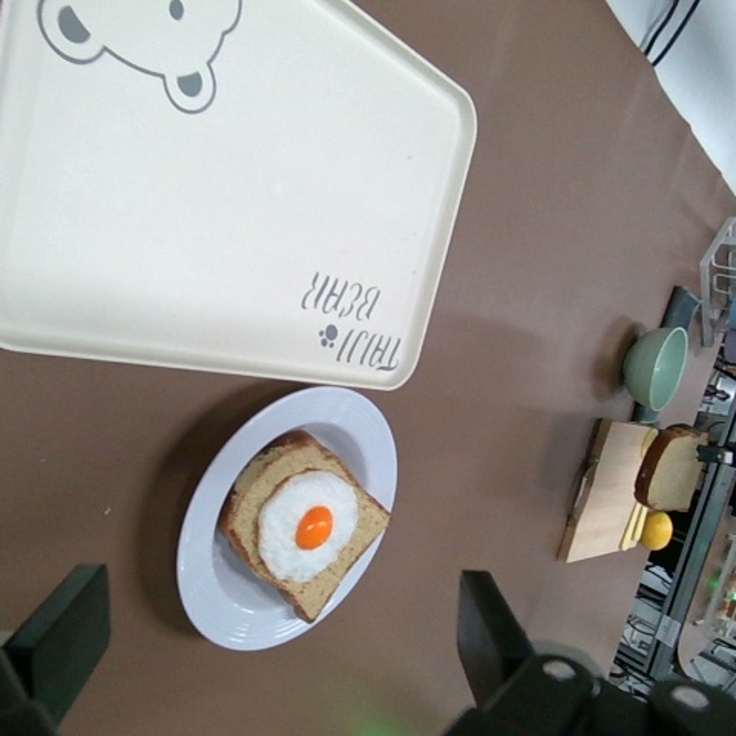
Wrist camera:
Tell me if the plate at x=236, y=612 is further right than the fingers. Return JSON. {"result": false}
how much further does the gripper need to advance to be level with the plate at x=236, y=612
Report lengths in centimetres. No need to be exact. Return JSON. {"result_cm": 28}
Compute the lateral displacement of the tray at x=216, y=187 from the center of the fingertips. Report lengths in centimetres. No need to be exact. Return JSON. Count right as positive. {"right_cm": -6}
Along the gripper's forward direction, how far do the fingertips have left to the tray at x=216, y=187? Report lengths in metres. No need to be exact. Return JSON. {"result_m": 0.23}
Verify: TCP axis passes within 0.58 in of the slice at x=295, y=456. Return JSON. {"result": false}
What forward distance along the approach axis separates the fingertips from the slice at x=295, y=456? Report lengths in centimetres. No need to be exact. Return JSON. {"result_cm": 28}
